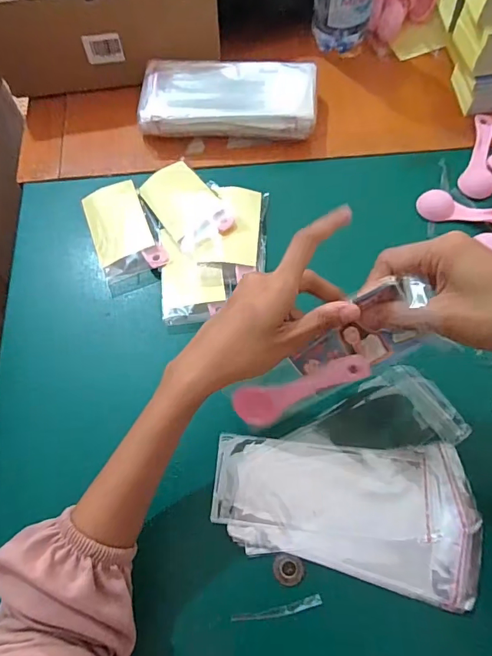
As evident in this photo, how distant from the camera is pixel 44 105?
548 mm

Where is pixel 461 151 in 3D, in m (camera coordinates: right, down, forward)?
(0.233, -0.189, 0.502)

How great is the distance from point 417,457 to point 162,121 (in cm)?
41.9

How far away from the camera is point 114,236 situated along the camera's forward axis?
1.493ft

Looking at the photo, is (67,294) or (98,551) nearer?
(98,551)

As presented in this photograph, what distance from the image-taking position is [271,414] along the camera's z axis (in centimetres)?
35.1

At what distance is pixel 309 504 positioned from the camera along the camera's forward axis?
0.349 m

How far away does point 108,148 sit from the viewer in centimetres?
51.8

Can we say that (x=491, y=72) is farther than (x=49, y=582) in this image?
Yes

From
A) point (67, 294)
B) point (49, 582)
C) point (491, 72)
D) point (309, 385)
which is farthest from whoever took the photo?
point (491, 72)

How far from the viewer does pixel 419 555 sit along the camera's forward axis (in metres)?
0.329

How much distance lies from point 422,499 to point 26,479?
34.3 cm

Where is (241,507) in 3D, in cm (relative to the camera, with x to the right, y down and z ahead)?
(-0.4, 14.7, 34.7)

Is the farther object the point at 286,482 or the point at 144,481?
the point at 286,482

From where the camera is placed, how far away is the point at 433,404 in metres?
0.382

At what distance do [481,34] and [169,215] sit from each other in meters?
0.356

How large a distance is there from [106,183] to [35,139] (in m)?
0.127

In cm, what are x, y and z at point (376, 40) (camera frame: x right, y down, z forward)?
(15.7, -34.4, 56.5)

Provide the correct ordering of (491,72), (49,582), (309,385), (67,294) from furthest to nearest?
(491,72) → (67,294) → (309,385) → (49,582)

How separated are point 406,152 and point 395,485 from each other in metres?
0.365

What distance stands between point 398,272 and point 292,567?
0.233 meters

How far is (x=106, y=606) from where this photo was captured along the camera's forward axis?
0.860 feet

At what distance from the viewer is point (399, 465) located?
0.361m
